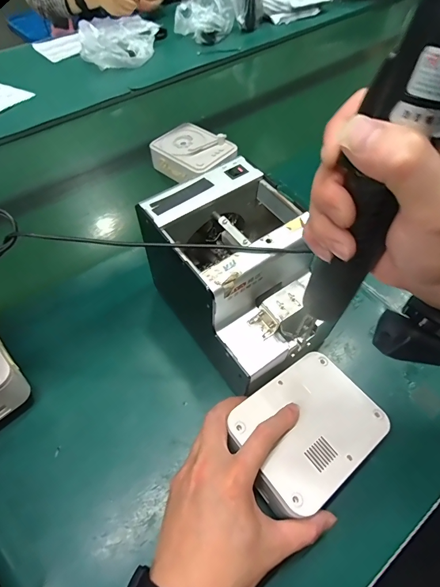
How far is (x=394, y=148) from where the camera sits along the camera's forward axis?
14.2cm

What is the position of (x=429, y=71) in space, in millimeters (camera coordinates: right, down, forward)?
(80, -84, 132)

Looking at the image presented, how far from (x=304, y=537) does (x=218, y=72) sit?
112.2cm

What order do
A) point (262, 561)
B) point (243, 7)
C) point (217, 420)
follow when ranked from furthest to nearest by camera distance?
point (243, 7) > point (217, 420) > point (262, 561)

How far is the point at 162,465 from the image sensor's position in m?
0.34

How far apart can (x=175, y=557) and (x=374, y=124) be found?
0.28 meters

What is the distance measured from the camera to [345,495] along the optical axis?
1.149 ft

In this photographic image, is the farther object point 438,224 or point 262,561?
point 262,561

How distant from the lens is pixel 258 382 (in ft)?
1.13

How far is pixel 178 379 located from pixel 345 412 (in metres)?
0.18

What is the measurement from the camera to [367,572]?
31.8 centimetres

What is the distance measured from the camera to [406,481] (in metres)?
0.35

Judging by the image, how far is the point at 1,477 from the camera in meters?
0.33

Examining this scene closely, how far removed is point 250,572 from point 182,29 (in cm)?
109.2

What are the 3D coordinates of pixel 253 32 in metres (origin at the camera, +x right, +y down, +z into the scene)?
(0.089, -0.698, 0.933)

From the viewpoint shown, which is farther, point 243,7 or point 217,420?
point 243,7

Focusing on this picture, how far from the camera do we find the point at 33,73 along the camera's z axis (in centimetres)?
81.8

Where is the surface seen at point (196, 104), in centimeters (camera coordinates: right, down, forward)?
(-7.4, -58.2, 107.5)

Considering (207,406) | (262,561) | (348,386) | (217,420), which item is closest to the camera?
(262,561)

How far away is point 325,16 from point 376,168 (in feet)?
3.70

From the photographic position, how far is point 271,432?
27.7cm

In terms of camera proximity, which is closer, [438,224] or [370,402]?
[438,224]

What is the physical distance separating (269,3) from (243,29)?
0.13 meters
